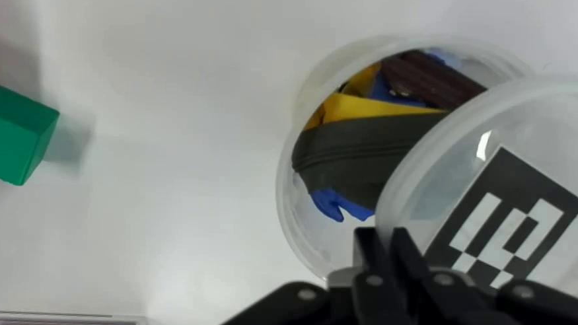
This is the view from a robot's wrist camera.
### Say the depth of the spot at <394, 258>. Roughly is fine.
The camera is 0.15 m from the spot at <394, 258>.

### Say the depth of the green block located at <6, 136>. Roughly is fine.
The camera is 0.21 m from the green block located at <6, 136>.

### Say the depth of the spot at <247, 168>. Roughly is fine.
The camera is 0.26 m from the spot at <247, 168>.

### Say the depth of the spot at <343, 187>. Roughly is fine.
The camera is 0.19 m from the spot at <343, 187>.

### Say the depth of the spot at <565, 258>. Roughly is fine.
The camera is 0.19 m from the spot at <565, 258>.

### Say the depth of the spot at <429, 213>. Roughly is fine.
The camera is 0.17 m from the spot at <429, 213>.

